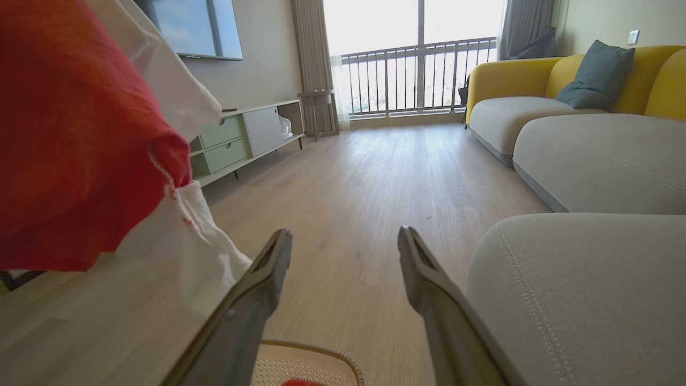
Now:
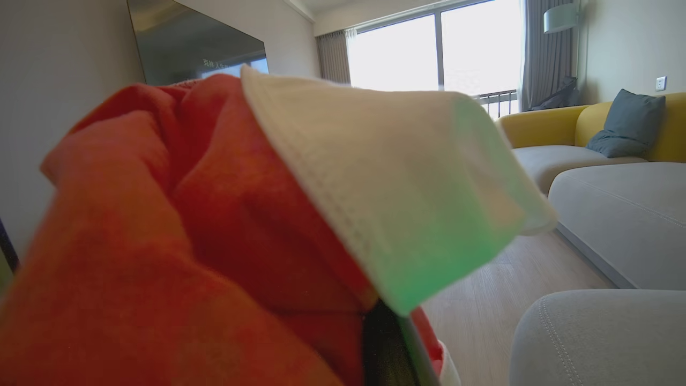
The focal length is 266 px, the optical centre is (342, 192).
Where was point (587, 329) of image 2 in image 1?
[536, 244]
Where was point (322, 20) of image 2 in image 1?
out of view
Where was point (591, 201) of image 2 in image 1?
[553, 147]
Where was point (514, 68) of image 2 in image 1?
[496, 14]
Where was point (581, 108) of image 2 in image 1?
[555, 59]
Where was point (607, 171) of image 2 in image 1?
[571, 120]
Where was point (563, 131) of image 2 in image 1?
[536, 82]
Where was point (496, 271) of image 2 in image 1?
[460, 211]
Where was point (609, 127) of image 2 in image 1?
[579, 78]
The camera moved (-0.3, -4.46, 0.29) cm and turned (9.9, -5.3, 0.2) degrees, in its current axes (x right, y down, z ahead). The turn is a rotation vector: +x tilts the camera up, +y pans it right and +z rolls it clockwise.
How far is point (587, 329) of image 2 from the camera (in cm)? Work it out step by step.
Same point in image 1: (536, 244)
Lens distortion: too large to triangulate
Depth ≈ 34.6 cm
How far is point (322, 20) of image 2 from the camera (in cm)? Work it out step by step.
Same point in image 1: out of view, so can't triangulate
Depth ≈ 374.1 cm
